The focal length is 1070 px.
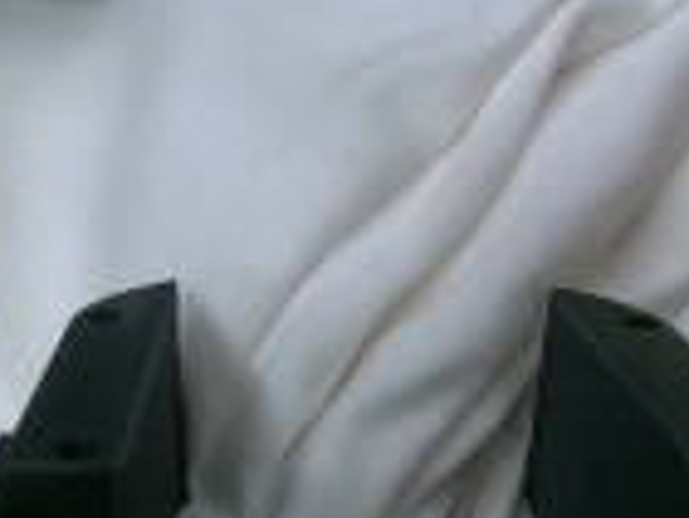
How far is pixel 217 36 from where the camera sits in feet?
0.40

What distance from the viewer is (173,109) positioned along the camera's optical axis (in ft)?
0.38

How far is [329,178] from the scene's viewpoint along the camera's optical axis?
0.10 metres

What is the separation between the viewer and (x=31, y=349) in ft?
0.36

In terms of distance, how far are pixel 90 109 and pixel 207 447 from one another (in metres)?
0.06

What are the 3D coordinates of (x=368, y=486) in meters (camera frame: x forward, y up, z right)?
(0.085, -0.018, 0.002)

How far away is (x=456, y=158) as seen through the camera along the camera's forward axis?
9.6cm

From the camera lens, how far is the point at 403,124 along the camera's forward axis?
0.10 meters

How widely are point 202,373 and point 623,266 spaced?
1.59 inches

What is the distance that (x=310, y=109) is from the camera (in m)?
0.10

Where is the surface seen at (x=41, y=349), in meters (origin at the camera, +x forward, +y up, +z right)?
(0.109, -0.010, -0.032)

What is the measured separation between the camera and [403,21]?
0.11m

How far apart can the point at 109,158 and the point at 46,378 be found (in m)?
0.05

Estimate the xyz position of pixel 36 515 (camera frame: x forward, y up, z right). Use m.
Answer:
(0.067, -0.017, -0.020)

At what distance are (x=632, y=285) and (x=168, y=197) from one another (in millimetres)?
46

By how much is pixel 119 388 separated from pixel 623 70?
0.185 ft

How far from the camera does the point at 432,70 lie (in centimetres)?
10.0
